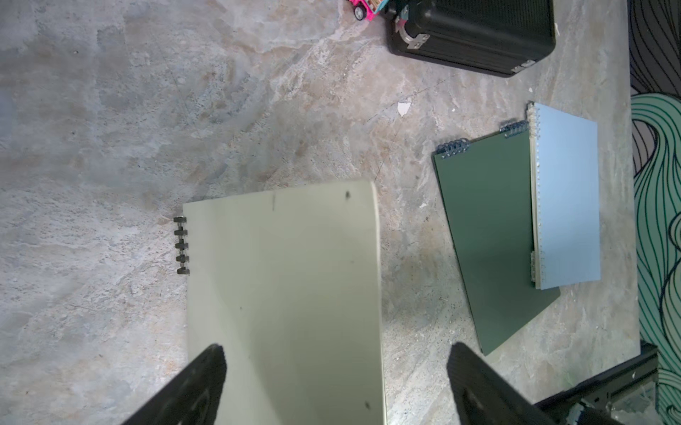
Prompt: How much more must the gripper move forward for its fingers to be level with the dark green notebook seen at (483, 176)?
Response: 25.4 centimetres

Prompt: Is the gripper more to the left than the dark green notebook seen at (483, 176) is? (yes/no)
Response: yes

